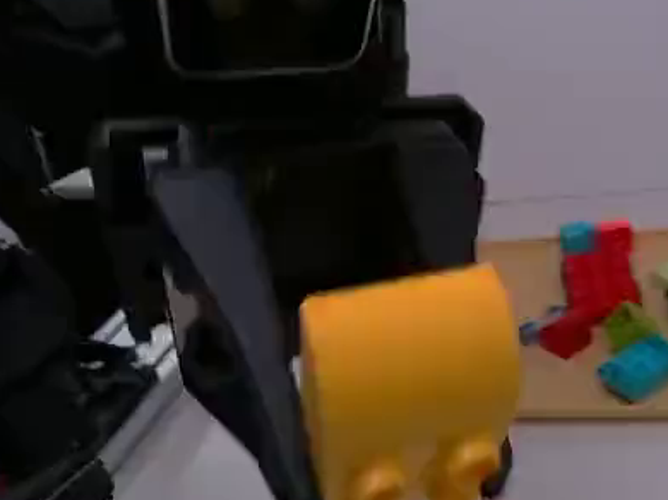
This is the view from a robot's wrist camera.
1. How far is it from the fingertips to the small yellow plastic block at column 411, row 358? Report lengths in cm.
approx 1.8 cm
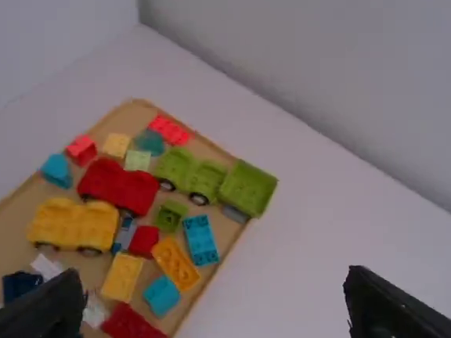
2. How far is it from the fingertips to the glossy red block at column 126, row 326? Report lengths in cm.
approx 27.0 cm
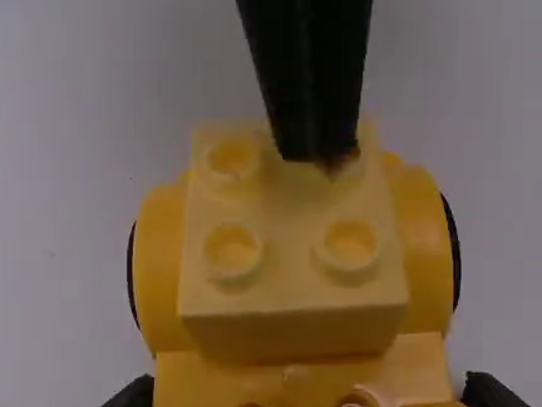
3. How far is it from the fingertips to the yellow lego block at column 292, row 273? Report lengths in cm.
approx 3.7 cm
